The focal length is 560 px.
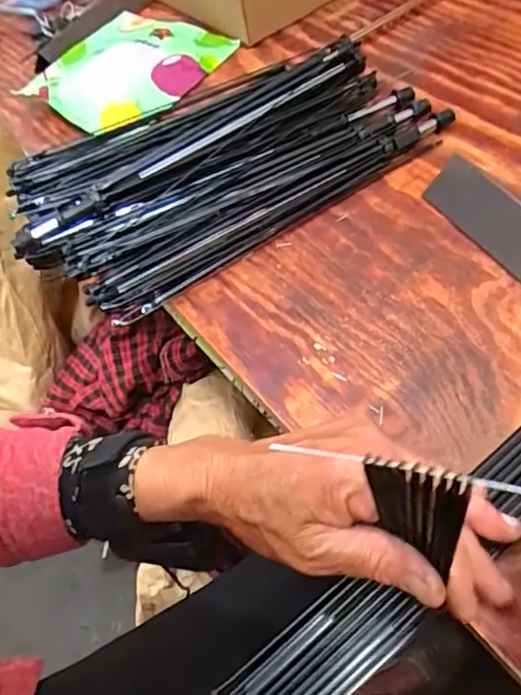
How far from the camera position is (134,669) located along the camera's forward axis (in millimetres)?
463

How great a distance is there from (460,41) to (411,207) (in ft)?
0.83

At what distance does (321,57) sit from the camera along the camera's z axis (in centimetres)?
50.5

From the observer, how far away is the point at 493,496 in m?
0.30

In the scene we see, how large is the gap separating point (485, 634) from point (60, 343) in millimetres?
705

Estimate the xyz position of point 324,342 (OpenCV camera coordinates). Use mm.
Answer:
(44, -3, 379)

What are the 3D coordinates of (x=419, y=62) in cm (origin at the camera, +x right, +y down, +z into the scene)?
(16.2, -29.0, 58.3)

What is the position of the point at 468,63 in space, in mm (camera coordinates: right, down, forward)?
(202, -275, 554)

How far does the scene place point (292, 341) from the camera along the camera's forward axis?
1.265ft

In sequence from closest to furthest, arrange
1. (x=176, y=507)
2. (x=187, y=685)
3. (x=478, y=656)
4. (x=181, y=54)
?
(x=176, y=507) → (x=187, y=685) → (x=181, y=54) → (x=478, y=656)

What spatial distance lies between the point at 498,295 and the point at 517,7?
40.7cm

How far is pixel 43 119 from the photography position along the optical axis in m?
0.63

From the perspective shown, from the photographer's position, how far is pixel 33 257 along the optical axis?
18.03 inches

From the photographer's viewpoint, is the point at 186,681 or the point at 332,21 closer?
the point at 186,681

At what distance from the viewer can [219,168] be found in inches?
18.61

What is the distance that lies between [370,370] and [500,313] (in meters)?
0.10

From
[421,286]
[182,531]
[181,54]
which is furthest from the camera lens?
[181,54]

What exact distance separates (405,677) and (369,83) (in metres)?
0.80

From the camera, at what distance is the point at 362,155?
18.65 inches

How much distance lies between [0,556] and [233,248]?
26.3 centimetres

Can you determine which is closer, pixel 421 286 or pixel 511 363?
pixel 511 363

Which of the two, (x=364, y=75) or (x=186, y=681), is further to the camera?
(x=364, y=75)

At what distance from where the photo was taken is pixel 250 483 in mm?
275
